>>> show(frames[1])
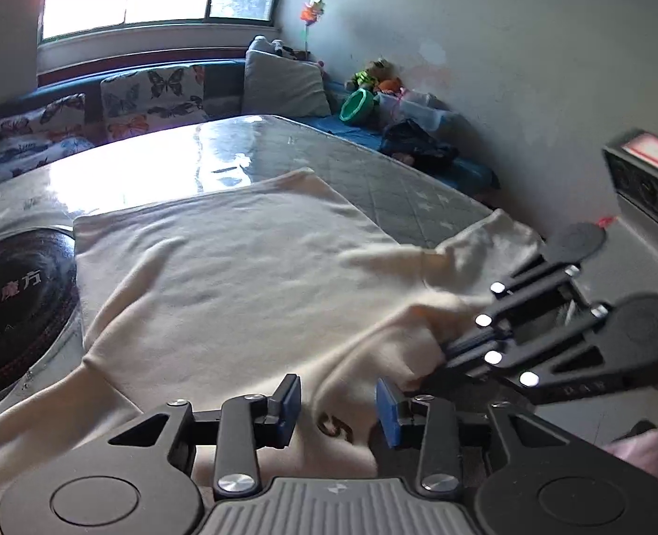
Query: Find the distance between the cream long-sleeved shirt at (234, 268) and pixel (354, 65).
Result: 254.3 cm
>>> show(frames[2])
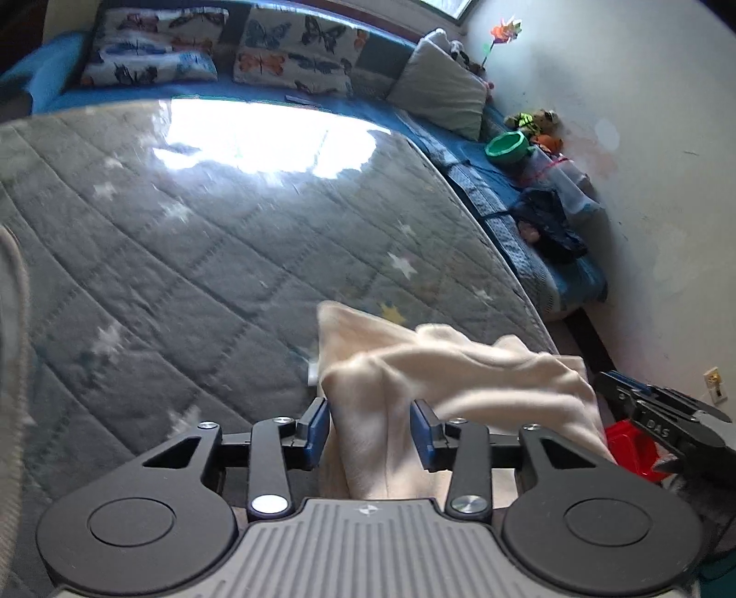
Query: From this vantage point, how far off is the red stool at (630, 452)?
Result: 100.8 cm
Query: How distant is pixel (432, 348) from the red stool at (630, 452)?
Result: 141.8 cm
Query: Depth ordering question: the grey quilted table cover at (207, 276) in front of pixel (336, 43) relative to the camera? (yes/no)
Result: yes
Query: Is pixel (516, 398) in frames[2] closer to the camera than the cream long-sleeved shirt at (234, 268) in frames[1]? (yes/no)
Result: yes
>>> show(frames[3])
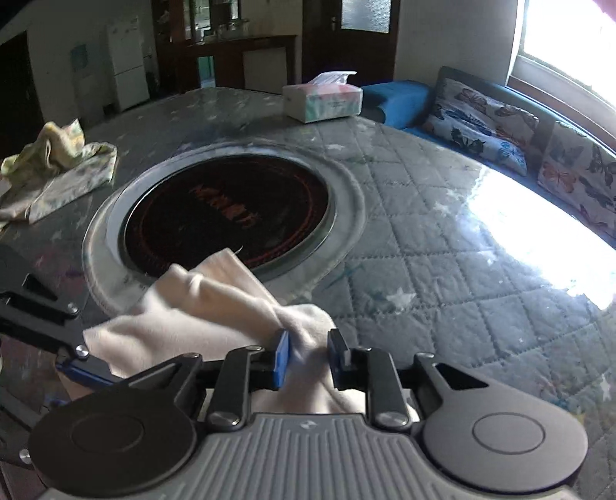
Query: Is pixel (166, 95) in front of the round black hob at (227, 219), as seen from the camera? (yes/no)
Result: no
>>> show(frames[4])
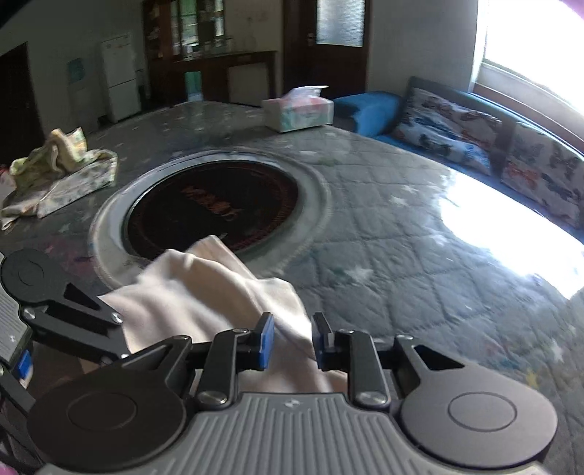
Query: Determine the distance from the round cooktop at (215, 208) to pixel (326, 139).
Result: 26.9 cm
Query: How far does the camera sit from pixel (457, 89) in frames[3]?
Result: 123.7 cm
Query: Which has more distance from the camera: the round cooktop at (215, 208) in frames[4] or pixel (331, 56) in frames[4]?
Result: pixel (331, 56) in frames[4]
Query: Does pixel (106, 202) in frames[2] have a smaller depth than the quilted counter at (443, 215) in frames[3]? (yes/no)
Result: yes
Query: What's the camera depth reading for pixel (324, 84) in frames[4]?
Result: 208.5 cm
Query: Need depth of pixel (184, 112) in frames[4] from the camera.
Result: 66.3 cm
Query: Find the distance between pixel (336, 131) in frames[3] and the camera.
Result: 42.4 cm
